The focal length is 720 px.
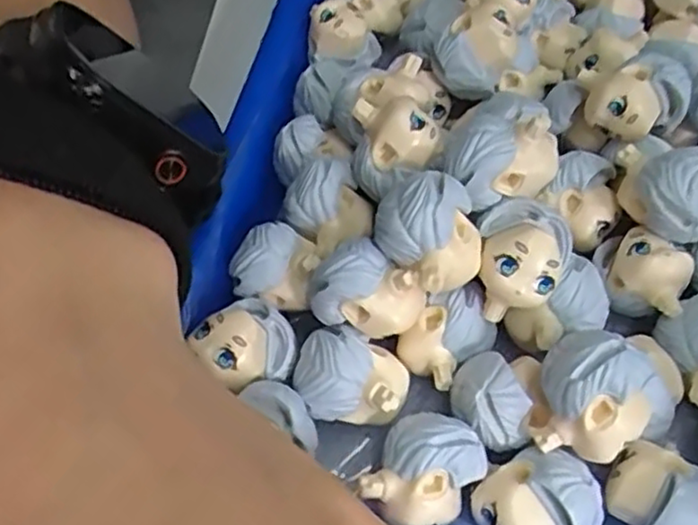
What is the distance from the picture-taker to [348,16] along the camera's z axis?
0.754 ft

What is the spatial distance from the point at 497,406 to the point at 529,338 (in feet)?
0.093

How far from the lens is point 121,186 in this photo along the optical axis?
0.471 feet

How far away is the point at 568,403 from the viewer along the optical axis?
6.21 inches

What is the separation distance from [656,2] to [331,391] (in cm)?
18.0

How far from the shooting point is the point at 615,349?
0.509 ft

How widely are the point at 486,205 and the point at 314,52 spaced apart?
3.60 inches

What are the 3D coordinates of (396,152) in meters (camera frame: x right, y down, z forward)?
(0.012, -0.028, 0.182)

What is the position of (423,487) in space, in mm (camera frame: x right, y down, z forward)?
(17, 51, 165)

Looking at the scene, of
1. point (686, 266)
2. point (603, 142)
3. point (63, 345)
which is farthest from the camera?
point (603, 142)

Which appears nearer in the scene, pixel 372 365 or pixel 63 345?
pixel 63 345

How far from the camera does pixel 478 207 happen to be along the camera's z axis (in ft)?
0.584

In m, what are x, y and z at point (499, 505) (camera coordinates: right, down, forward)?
(0.033, 0.054, 0.161)

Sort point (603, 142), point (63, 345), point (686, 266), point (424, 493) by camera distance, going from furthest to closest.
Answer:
point (603, 142) → point (686, 266) → point (424, 493) → point (63, 345)

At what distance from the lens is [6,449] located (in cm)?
9.4

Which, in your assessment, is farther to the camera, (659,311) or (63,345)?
(659,311)

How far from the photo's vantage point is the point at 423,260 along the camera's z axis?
167 mm

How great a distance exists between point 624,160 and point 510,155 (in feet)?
0.150

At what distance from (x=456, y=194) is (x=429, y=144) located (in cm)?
2.0

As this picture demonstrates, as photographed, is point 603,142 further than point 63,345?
Yes

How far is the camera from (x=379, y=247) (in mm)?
176

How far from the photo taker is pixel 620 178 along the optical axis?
205mm

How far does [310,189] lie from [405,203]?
0.034 meters
